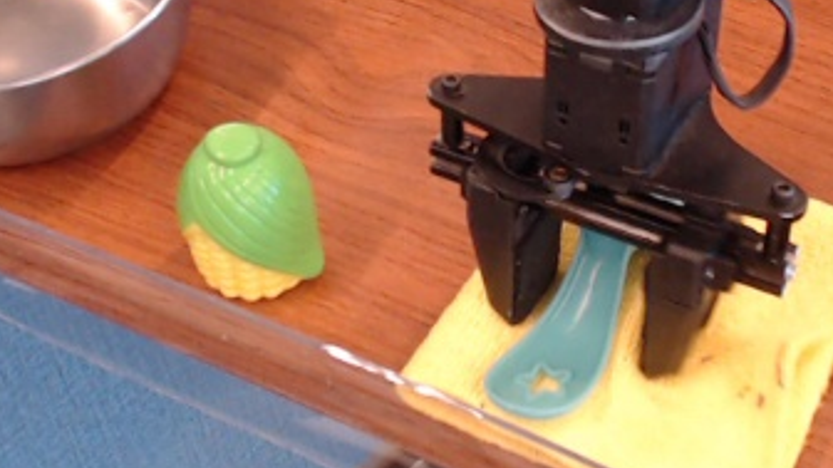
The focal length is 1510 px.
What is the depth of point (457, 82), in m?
0.391
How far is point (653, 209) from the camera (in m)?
0.382
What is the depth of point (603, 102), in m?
0.353
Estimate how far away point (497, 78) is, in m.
0.394
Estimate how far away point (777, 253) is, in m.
0.367
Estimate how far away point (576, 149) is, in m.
0.366
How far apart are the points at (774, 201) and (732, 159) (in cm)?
1.7
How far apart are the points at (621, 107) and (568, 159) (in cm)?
2.5
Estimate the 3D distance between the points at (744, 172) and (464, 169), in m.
0.077
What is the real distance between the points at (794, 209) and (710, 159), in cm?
2.6
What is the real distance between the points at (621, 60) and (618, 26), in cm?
0.8
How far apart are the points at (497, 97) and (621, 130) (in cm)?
4.5
